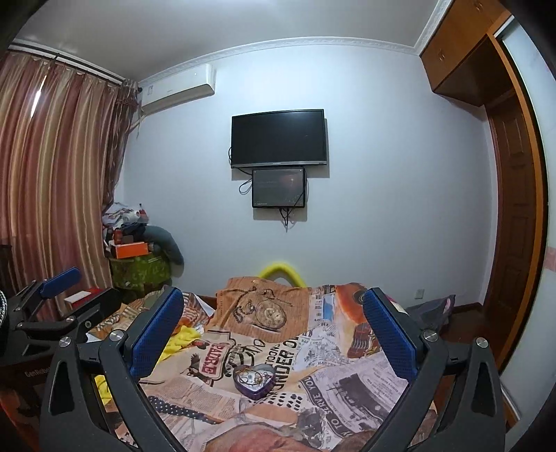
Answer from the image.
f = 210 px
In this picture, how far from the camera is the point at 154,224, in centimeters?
190.2 cm

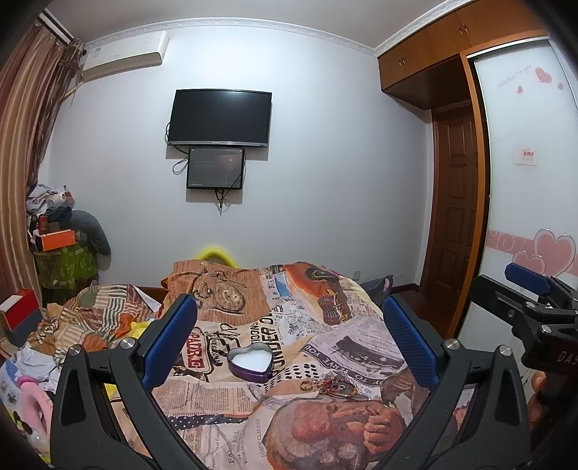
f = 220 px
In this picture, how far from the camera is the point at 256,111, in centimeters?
142.0 cm

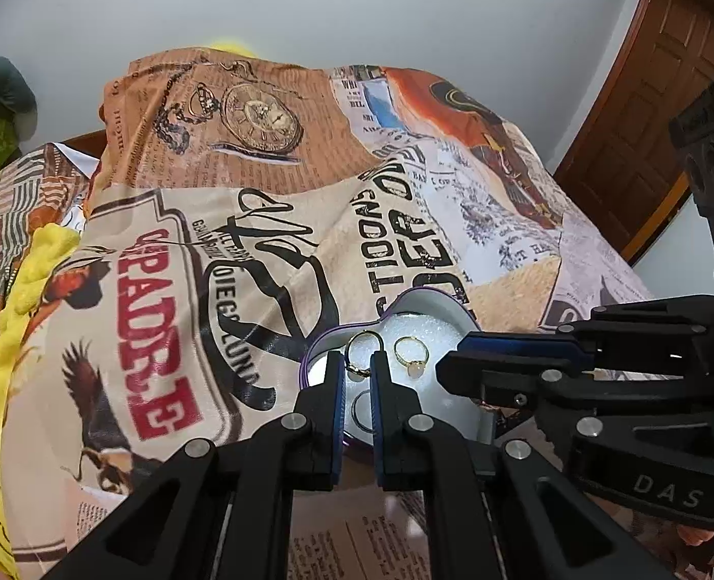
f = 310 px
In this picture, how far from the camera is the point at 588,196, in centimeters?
152.9 cm

